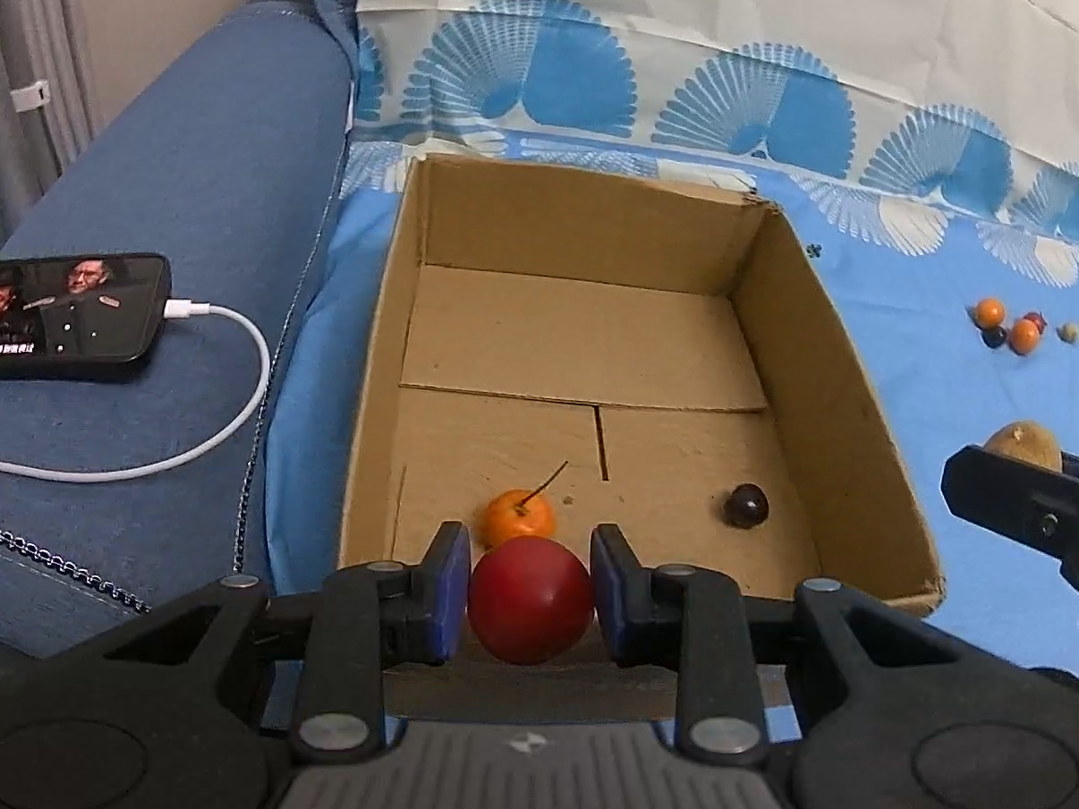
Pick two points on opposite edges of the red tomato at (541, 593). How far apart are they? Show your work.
Physical size ~ 2.7 cm
Opposite edges: (473, 627), (586, 571)
Size in the image = sqrt((586 - 473)**2 + (627 - 571)**2) = 126 px
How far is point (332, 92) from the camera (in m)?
0.585
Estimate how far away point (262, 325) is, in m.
0.399
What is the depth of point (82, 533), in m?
0.221
